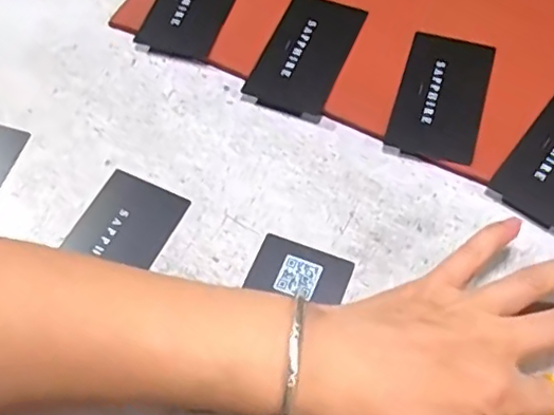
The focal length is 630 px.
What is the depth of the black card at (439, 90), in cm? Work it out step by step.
Endpoints: (451, 38), (425, 157)
Physical size ~ 7.2 cm
Apparent size = sqrt((451 - 425)**2 + (157 - 38)**2) = 122 px
Distance = focal length * physical size / apparent size = 630 * 7.2 / 122 = 37.2 cm
